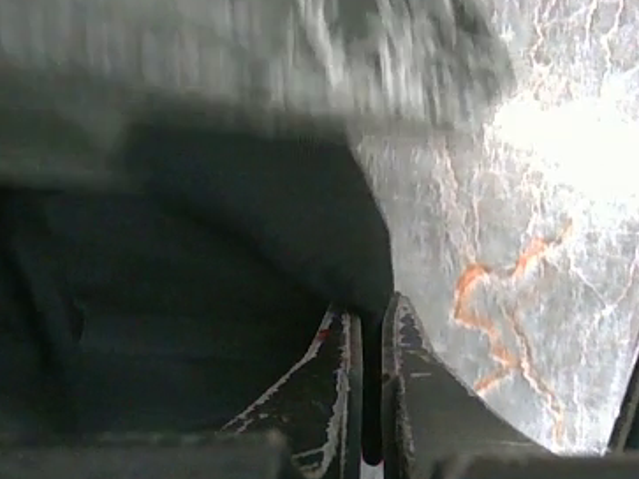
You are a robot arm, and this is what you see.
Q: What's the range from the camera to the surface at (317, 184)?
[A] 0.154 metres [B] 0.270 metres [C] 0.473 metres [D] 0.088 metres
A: A
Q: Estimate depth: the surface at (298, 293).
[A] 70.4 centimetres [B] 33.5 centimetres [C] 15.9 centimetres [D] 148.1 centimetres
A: C
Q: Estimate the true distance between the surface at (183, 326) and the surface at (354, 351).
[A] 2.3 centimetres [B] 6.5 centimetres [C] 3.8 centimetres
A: B
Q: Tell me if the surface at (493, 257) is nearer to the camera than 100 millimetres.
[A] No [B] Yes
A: A
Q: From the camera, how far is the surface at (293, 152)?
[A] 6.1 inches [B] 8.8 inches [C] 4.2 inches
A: A
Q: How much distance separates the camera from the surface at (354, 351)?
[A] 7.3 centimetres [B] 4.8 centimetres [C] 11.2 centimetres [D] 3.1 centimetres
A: C
